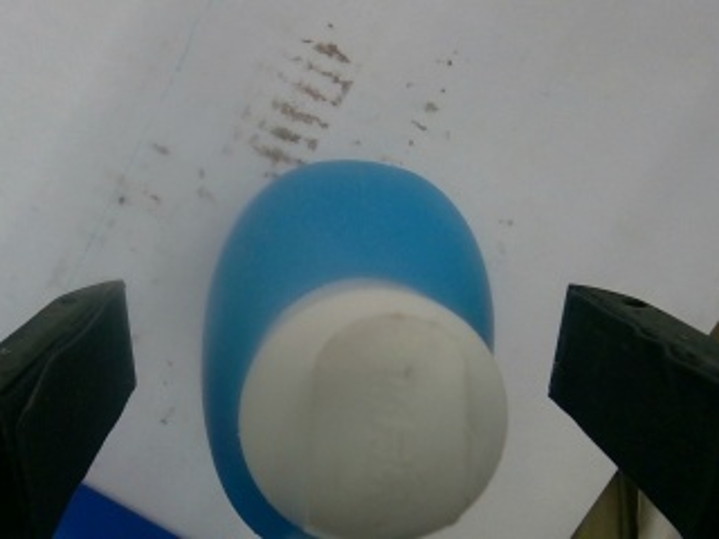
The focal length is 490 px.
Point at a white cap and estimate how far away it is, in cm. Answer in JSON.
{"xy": [374, 407], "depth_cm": 5.0}
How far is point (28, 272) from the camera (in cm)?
24.5
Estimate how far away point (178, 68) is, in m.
0.23
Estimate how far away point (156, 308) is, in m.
0.25
